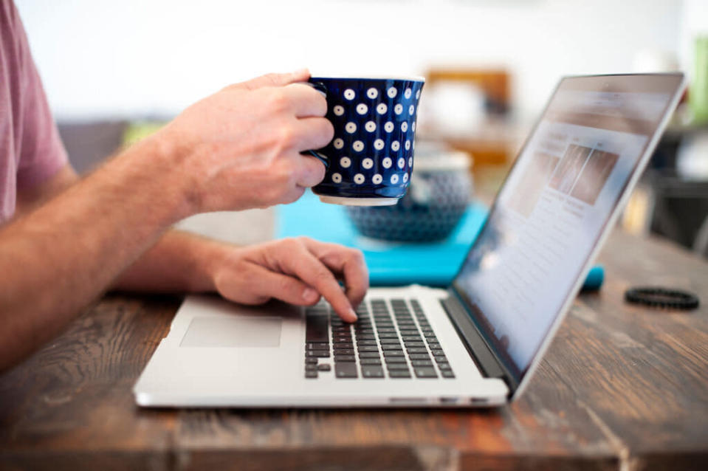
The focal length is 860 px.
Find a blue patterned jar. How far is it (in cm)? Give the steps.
Pixel: (421, 203)
Endpoints: (365, 235), (469, 172)
Size in pixels = √((469 − 365)² + (235 − 172)²) = 122 px
Real size ≈ 12.7 cm
Distance = focal length × real size / size in pixels = 860 × 12.7 / 122 = 89.5 cm
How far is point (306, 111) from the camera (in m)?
0.580
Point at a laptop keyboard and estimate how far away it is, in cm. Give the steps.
Pixel: (374, 343)
Endpoints: (305, 339), (441, 346)
Size in pixels = √((441 − 305)² + (346 − 339)²) = 136 px
Real size ≈ 9.7 cm
Distance = focal length × real size / size in pixels = 860 × 9.7 / 136 = 61.3 cm
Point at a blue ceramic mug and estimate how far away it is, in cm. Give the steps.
Pixel: (368, 139)
Endpoints: (358, 205), (377, 78)
Size in pixels = √((377 − 358)² + (205 − 78)²) = 128 px
Real size ≈ 8.9 cm
Distance = focal length × real size / size in pixels = 860 × 8.9 / 128 = 59.8 cm
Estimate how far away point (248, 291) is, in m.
0.689
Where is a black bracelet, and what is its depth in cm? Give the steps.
Pixel: (661, 298)
Endpoints: (624, 294), (698, 302)
Size in pixels = √((698 − 624)² + (302 − 294)²) = 74 px
Real size ≈ 6.5 cm
Distance = focal length × real size / size in pixels = 860 × 6.5 / 74 = 75.5 cm
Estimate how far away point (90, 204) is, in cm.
55.9
